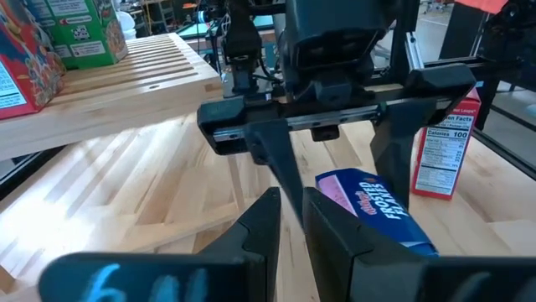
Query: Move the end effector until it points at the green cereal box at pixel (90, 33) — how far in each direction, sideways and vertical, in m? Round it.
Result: 0.22 metres left / 0.08 metres up
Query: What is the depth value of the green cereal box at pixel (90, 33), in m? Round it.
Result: 0.31 metres
